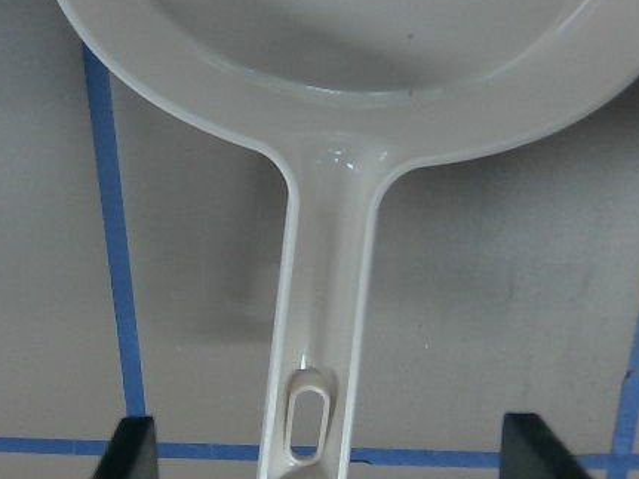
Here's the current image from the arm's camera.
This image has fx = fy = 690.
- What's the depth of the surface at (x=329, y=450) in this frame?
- 24.5 centimeters
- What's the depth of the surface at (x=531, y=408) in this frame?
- 33.7 centimeters
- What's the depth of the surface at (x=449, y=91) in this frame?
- 28.1 centimeters
